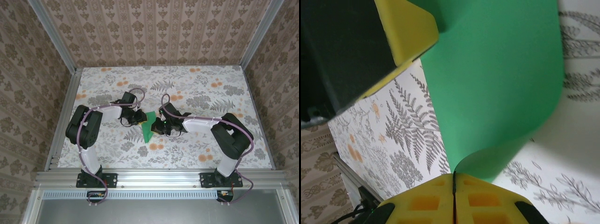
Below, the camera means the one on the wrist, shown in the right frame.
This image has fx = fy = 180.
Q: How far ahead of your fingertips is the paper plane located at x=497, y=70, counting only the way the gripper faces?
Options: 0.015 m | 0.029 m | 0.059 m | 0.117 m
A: 0.029 m
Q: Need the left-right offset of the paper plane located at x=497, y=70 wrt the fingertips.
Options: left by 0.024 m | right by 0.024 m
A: right by 0.024 m
